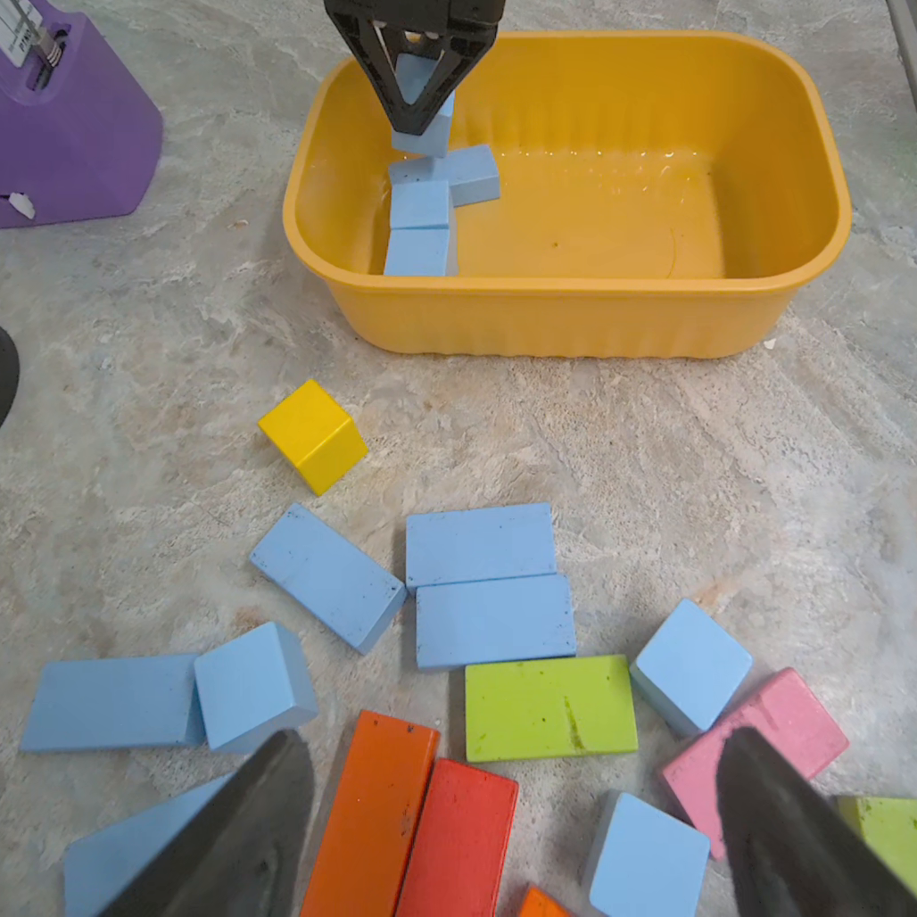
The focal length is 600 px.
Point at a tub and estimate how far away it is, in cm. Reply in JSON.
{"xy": [566, 291], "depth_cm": 22.8}
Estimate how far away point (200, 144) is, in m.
0.369
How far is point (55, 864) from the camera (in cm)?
20.4
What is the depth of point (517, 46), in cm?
30.8
